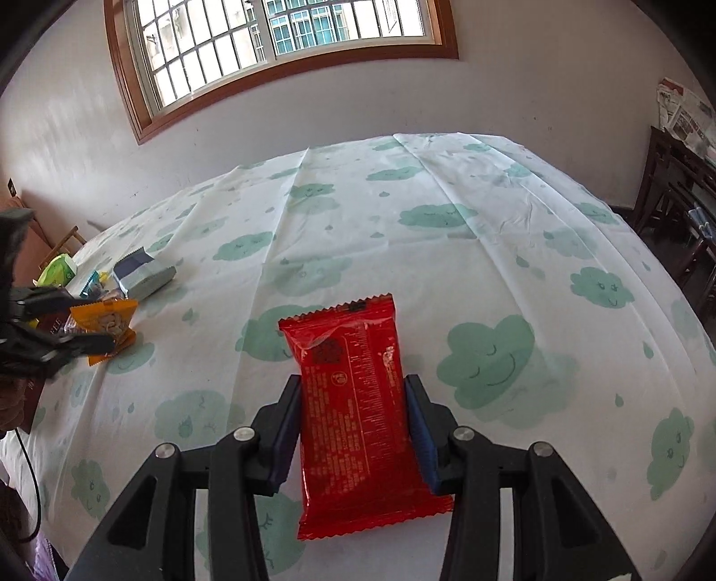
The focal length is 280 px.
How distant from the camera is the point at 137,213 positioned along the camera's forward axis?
52.9cm

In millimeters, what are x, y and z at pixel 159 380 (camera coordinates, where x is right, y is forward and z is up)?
(-136, 155, -50)

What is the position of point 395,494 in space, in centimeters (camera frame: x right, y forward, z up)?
(1.6, 8.5, -7.0)

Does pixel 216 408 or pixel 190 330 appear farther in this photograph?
pixel 190 330

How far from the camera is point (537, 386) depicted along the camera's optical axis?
0.112 metres

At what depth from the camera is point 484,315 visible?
0.149 metres

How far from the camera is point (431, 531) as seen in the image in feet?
0.263

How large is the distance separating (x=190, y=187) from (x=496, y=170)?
62.3cm

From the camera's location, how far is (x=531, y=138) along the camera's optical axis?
920mm

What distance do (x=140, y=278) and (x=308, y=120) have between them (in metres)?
1.045

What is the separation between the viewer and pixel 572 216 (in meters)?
0.203

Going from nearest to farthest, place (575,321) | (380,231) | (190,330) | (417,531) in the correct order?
(417,531)
(575,321)
(190,330)
(380,231)

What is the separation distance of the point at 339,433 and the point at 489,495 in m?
0.063

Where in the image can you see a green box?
[58,268]

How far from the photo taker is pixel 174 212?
411 millimetres

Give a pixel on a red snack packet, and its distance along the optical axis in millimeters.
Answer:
(354, 402), 106 millimeters

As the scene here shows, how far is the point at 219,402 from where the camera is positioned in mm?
138

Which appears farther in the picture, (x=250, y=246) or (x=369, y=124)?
(x=369, y=124)

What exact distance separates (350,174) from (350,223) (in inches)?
5.34
